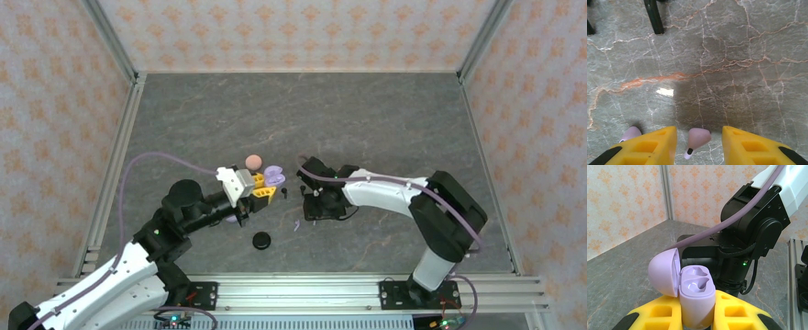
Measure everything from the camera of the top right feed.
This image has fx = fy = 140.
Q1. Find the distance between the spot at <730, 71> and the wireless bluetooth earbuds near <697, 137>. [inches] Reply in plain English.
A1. A string stretched from the spot at <730, 71> to the wireless bluetooth earbuds near <697, 137> would measure 2.1 inches.

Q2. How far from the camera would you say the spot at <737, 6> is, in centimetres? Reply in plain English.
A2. The spot at <737, 6> is at a depth of 7.2 centimetres.

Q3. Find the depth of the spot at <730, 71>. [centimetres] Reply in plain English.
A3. The distance from the camera to the spot at <730, 71> is 8.3 centimetres.

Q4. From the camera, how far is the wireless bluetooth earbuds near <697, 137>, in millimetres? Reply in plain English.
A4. The camera is separated from the wireless bluetooth earbuds near <697, 137> by 98 millimetres.

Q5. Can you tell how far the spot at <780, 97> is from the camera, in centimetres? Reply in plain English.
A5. From where the picture was taken, the spot at <780, 97> is about 8.2 centimetres away.

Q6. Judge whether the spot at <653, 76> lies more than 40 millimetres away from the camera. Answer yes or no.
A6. Yes.

